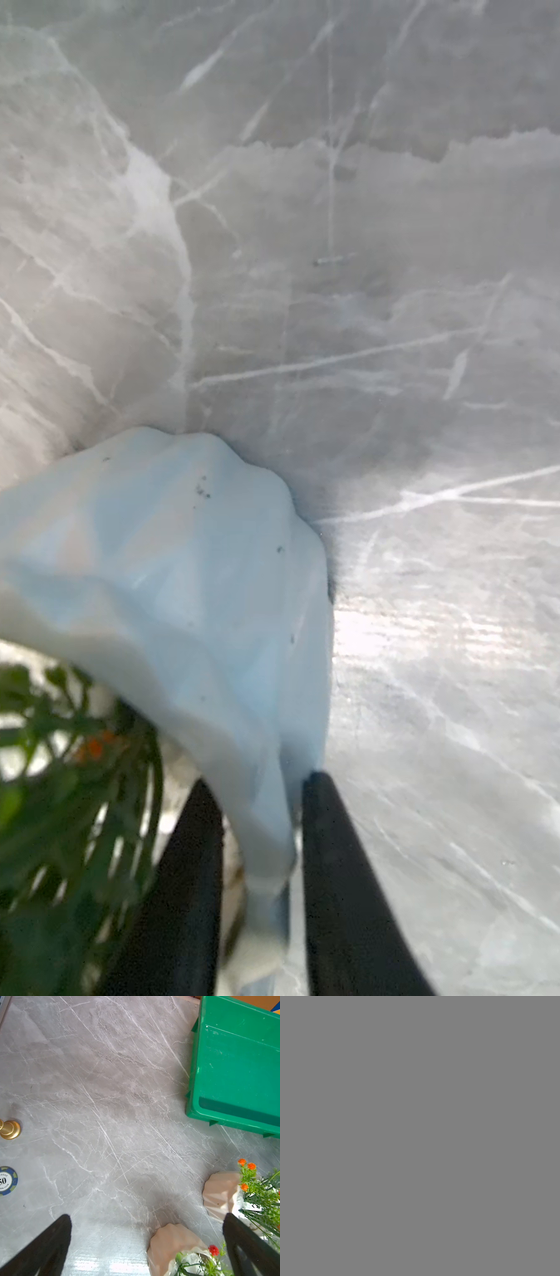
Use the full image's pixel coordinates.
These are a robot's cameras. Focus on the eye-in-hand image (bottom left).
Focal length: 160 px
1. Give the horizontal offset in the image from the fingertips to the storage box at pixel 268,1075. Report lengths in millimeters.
287 mm right
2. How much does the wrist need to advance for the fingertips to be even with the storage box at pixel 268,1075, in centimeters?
About 32.9 cm
